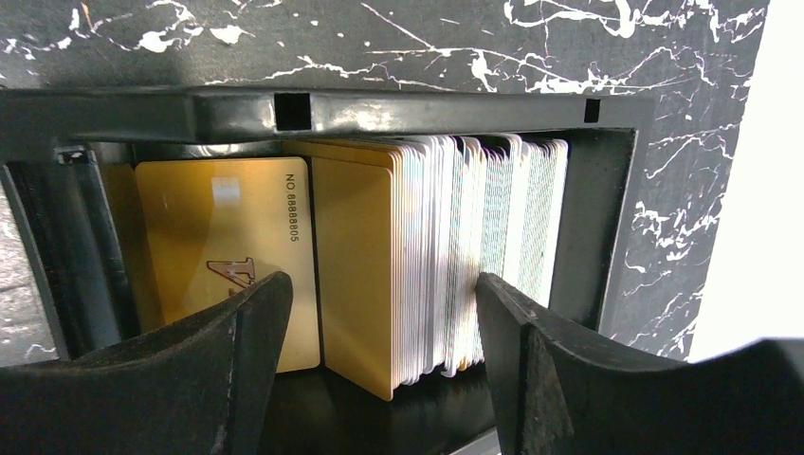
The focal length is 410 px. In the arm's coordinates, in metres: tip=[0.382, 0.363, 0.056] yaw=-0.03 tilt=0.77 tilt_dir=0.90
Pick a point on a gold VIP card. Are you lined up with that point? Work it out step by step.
Gold VIP card: at (225, 206)
Where the gripper would land if it went straight down: (381, 280)
Gap right in the image ≈ -0.047 m
Gap up in the image ≈ 0.030 m
Image right, in the arm's axes = (cos(yaw), sin(yaw)) = (cos(-0.03), sin(-0.03)) = (1.000, -0.030)
Image up, in the arm's axes = (-sin(yaw), cos(yaw)) = (0.030, 1.000)
Move = gap right × image right + gap up × image up = -0.047 × (1.000, -0.030) + 0.030 × (0.030, 1.000) = (-0.046, 0.031) m
New position = tip + move = (0.382, 0.363) + (-0.046, 0.031) = (0.336, 0.394) m
Distance to move = √((-0.046)² + 0.031²) = 0.055 m
Lined up (within 0.02 m)? 0.055 ≥ 0.02, so no
